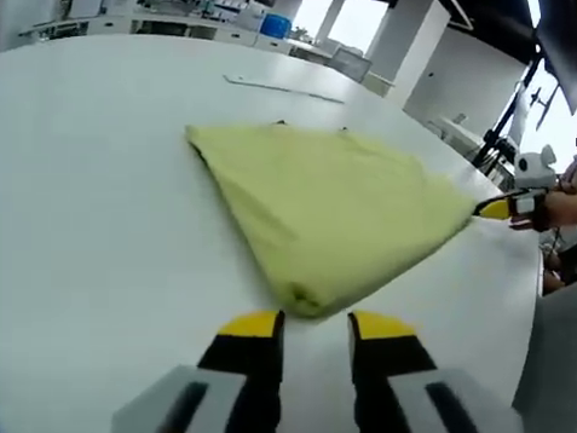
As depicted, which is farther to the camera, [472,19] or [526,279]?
[472,19]

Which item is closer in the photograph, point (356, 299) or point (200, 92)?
point (356, 299)

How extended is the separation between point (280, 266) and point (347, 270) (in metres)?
0.048

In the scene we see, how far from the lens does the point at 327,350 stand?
0.122 metres

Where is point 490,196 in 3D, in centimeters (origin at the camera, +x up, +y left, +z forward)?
(4.4, -49.6, 48.4)

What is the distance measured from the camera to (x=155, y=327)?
10.2 cm

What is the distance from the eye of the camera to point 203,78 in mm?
386

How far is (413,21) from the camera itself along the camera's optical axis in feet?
9.955

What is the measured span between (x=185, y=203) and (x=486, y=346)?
0.265 metres

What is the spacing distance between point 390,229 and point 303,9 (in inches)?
320.13

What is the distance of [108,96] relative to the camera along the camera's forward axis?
0.800 feet

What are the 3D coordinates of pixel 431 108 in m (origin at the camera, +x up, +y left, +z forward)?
(2.195, -2.864, 4.248)

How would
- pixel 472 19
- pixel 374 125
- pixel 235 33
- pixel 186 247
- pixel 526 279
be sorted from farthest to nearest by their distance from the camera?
pixel 472 19, pixel 235 33, pixel 374 125, pixel 526 279, pixel 186 247

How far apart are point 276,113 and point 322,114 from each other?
11.0cm

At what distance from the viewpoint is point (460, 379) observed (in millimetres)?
53

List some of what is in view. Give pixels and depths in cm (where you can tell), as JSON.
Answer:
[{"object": "white bench", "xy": [61, 188]}, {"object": "yellow garment", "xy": [327, 206], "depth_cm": 21.3}]

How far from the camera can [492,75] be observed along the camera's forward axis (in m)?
3.074

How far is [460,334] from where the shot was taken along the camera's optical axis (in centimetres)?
15.0
